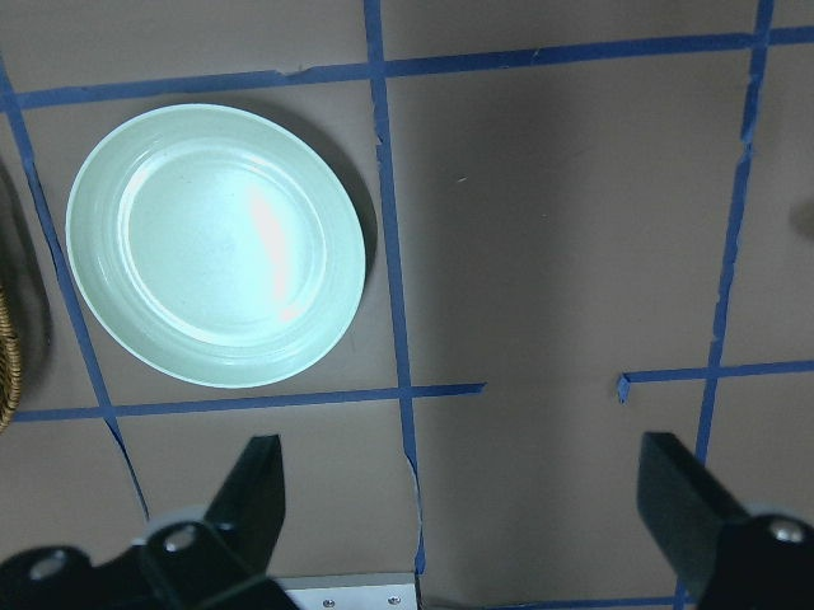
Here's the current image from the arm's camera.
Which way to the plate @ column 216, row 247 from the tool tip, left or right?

left

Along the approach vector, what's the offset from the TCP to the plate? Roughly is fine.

about 26 cm

